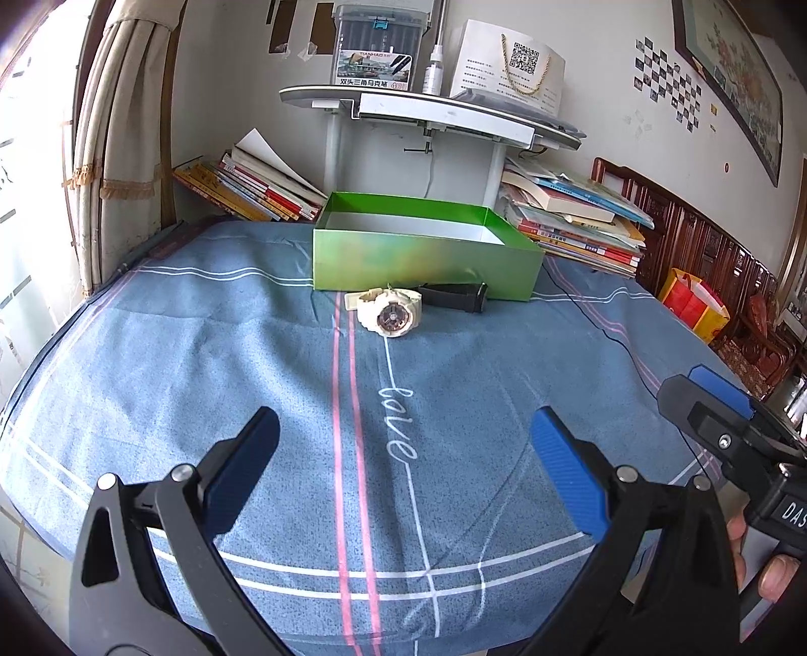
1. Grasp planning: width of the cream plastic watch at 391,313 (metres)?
roughly 0.058 metres
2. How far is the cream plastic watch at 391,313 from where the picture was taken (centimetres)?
roughly 28.0 centimetres
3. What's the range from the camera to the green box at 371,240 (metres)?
roughly 0.314 metres
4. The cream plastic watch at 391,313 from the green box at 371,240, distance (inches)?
roughly 3.4 inches
